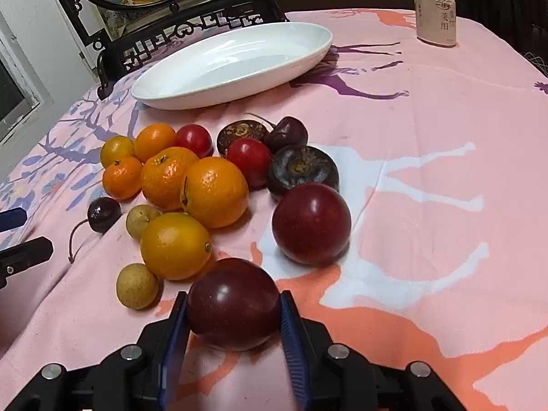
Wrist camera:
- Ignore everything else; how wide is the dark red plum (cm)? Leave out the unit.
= 3.7
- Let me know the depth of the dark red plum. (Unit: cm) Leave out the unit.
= 10.0
